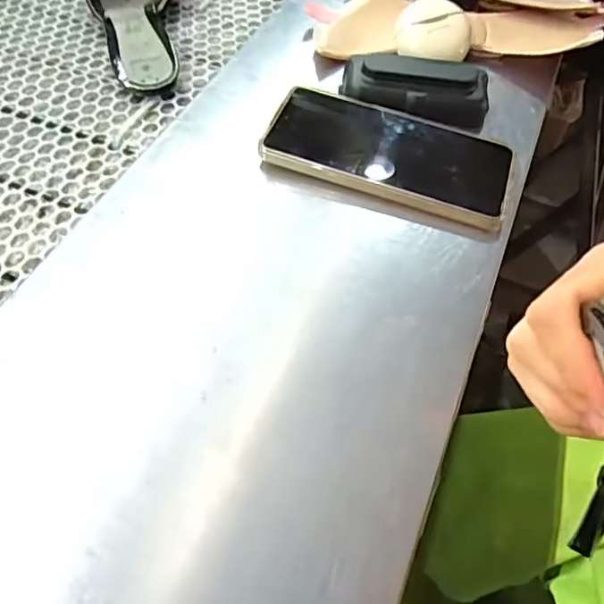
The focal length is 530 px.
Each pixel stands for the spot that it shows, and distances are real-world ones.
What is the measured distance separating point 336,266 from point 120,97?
8.86 inches

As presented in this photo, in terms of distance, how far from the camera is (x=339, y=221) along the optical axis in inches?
14.88

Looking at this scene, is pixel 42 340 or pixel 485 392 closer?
pixel 42 340

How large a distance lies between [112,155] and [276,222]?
0.135m

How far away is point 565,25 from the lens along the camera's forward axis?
0.434 m

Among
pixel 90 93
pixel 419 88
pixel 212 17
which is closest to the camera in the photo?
pixel 419 88

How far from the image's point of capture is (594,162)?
1.003 m

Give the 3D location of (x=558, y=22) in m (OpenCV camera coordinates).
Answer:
(0.210, -0.228, 0.437)

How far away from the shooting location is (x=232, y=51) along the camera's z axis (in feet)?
1.566

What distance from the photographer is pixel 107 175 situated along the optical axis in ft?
1.265

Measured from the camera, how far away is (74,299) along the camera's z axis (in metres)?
0.352

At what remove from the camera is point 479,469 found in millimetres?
420

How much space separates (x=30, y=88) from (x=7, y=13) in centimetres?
12.4

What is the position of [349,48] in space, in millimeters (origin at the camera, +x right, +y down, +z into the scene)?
(39, -207, 437)

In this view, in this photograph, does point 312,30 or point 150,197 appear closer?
point 150,197

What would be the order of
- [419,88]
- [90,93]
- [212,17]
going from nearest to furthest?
[419,88]
[90,93]
[212,17]

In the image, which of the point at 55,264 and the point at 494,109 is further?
the point at 494,109

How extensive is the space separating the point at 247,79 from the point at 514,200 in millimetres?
215

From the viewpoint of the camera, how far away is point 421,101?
0.386m

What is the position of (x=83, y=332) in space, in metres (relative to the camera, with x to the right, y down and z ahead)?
(-0.146, 0.021, 0.357)

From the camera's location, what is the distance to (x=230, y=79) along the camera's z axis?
404 mm

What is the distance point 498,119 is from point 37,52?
391 millimetres

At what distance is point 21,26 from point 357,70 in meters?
0.321
